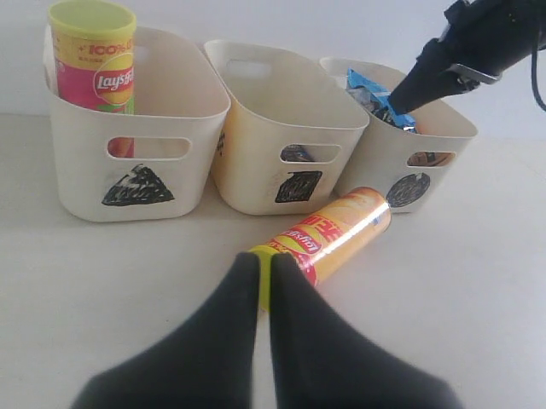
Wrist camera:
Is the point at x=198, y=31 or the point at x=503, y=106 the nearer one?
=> The point at x=198, y=31.
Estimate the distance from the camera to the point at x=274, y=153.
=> Roughly 48.2 cm.
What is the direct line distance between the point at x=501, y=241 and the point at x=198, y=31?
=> Roughly 55.2 cm.
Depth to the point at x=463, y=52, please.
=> Roughly 40.3 cm.
